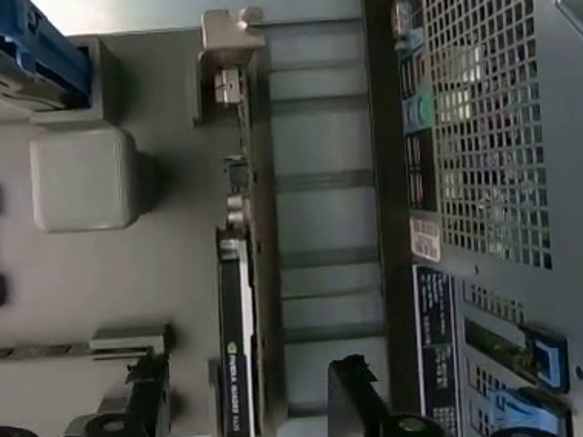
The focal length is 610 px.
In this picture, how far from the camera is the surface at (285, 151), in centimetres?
31.5
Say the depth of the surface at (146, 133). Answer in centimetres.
30.1
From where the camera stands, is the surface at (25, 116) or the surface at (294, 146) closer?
surface at (25, 116)
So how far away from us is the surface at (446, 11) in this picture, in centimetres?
24.0
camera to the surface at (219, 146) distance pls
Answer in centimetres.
30.6
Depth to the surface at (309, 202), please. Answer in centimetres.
31.8
